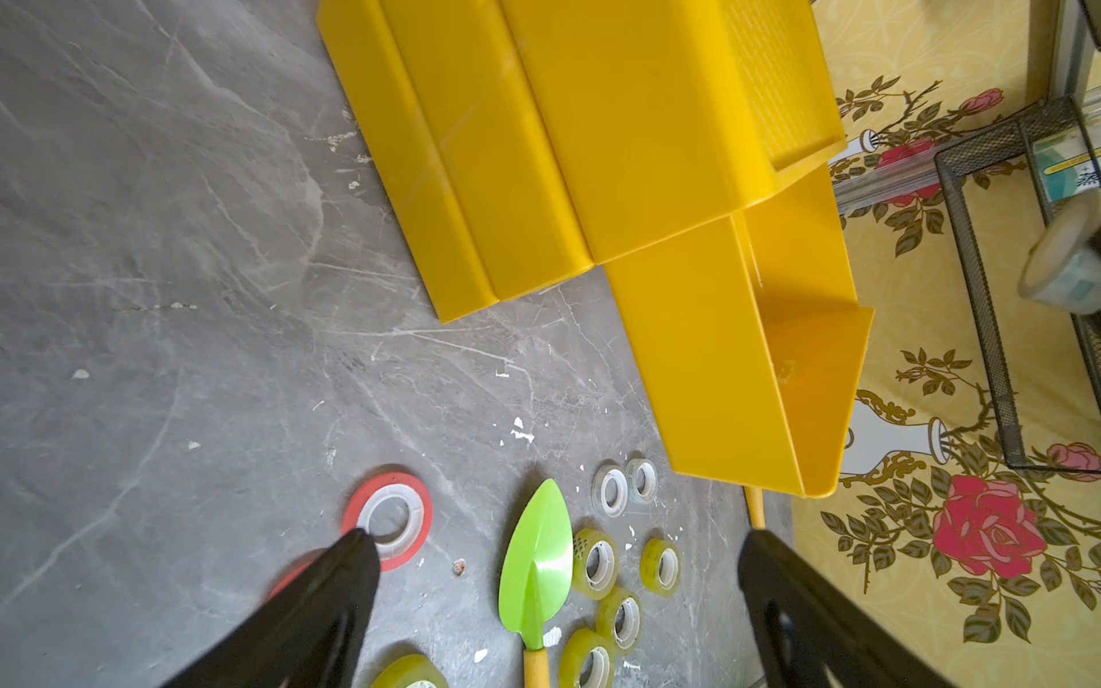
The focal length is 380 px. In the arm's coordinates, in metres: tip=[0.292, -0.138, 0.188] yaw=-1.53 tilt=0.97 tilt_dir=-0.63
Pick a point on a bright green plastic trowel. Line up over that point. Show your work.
Bright green plastic trowel: pixel (537, 571)
Going straight down, the gripper lands at: (346, 481)
Offset right in the image ≈ 0.145 m
Offset up in the image ≈ -0.075 m
Image right, in the arm's axes = (cos(yaw), sin(yaw)) = (cos(-1.53), sin(-1.53)) = (0.041, -0.999)
Image up, in the arm's axes = (-sin(yaw), cos(yaw)) = (0.999, 0.041)
Move = offset right × image right + offset up × image up = 0.145 × (0.041, -0.999) + (-0.075) × (0.999, 0.041) = (-0.069, -0.148) m
Goal = tip + move = (0.292, -0.138) + (-0.069, -0.148) = (0.223, -0.286) m
Length of the move = √((-0.069)² + (-0.148)²) = 0.163 m
Lined up already (within 0.02 m)? 0.163 ≥ 0.02, so no
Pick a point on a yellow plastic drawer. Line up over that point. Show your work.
Yellow plastic drawer: pixel (747, 323)
Going straight down, the gripper lands at: (346, 481)
Offset right in the image ≈ 0.072 m
Offset up in the image ≈ 0.061 m
Image right, in the arm's axes = (cos(yaw), sin(yaw)) = (cos(-1.53), sin(-1.53)) = (0.041, -0.999)
Image up, in the arm's axes = (-sin(yaw), cos(yaw)) = (0.999, 0.041)
Move = offset right × image right + offset up × image up = 0.072 × (0.041, -0.999) + 0.061 × (0.999, 0.041) = (0.064, -0.069) m
Goal = tip + move = (0.292, -0.138) + (0.064, -0.069) = (0.356, -0.207) m
Length of the move = √(0.064² + (-0.069)²) = 0.094 m
Lined up already (within 0.02 m)? 0.094 ≥ 0.02, so no
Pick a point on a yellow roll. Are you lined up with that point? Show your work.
Yellow roll: pixel (594, 586)
Going straight down, the gripper lands at: (346, 481)
Offset right in the image ≈ 0.199 m
Offset up in the image ≈ -0.094 m
Image right, in the arm's axes = (cos(yaw), sin(yaw)) = (cos(-1.53), sin(-1.53)) = (0.041, -0.999)
Image up, in the arm's axes = (-sin(yaw), cos(yaw)) = (0.999, 0.041)
Move = offset right × image right + offset up × image up = 0.199 × (0.041, -0.999) + (-0.094) × (0.999, 0.041) = (-0.086, -0.203) m
Goal = tip + move = (0.292, -0.138) + (-0.086, -0.203) = (0.206, -0.341) m
Length of the move = √((-0.086)² + (-0.203)²) = 0.220 m
Lined up (within 0.02 m)? 0.220 ≥ 0.02, so no
